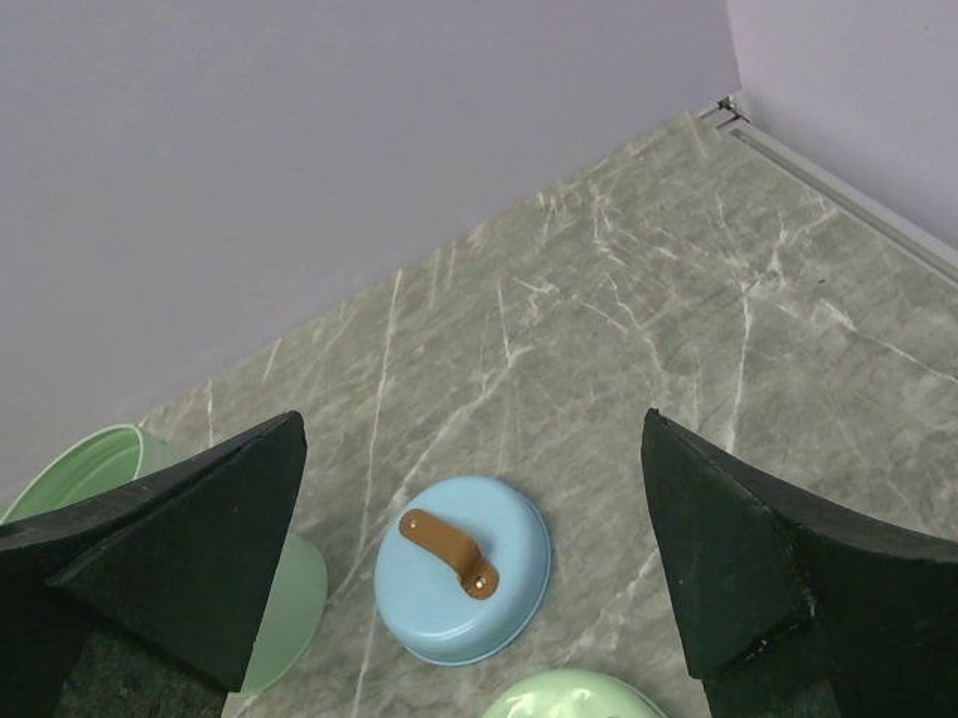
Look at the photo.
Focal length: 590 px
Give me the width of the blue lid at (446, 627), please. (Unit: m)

0.105 m

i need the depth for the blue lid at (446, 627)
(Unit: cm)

31.3 cm

